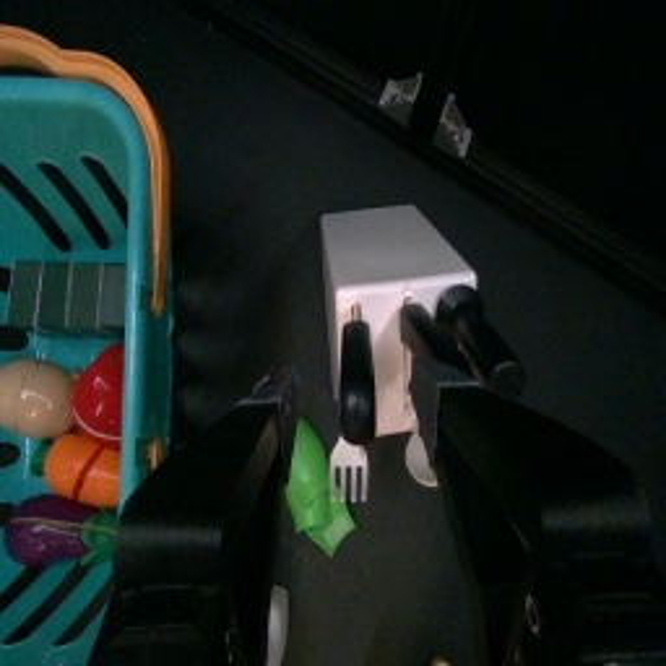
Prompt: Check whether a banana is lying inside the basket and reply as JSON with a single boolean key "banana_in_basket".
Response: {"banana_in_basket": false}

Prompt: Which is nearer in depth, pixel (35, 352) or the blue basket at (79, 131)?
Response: blue basket at (79, 131)

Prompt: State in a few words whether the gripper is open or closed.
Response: The gripper is open.

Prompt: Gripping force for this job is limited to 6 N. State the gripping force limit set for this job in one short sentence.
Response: The gripping force limit is 6 N.

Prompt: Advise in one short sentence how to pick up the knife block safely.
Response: Grip the block firmly by its solid sides and keep it level so nothing slides out of its slots.

